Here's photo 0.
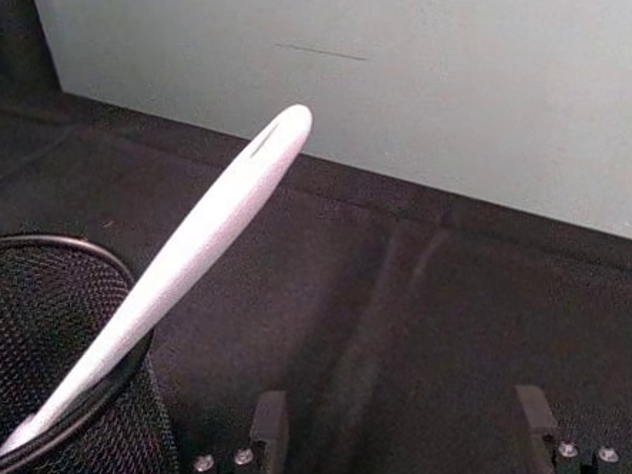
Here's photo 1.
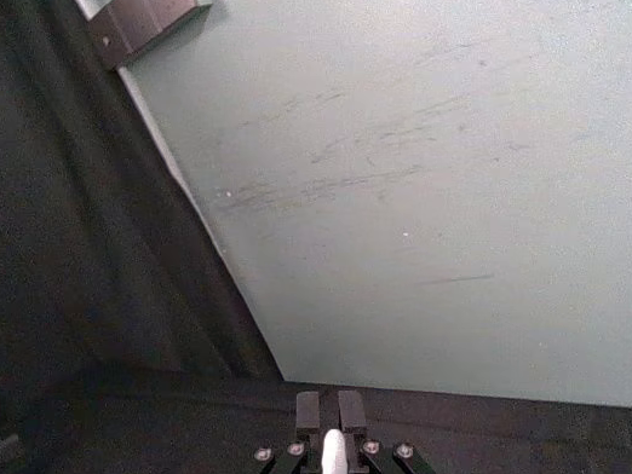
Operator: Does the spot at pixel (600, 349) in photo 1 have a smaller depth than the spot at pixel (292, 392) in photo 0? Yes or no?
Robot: no
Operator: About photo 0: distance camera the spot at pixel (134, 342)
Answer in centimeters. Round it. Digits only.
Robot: 14
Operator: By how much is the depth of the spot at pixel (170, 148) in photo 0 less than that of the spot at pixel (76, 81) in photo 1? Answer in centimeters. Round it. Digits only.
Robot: 43
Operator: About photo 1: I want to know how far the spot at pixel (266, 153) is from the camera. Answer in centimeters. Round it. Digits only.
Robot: 82
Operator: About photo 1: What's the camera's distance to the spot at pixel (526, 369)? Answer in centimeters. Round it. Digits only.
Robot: 78
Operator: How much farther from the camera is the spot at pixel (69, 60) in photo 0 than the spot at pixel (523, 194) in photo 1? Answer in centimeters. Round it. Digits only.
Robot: 26
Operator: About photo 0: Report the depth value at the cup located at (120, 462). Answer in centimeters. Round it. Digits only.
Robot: 19
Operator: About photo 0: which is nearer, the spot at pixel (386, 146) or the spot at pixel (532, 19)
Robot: spot at pixel (532, 19)
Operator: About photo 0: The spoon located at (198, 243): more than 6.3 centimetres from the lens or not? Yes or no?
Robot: yes
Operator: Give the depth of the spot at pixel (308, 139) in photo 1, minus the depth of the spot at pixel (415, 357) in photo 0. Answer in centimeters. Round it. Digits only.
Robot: 48
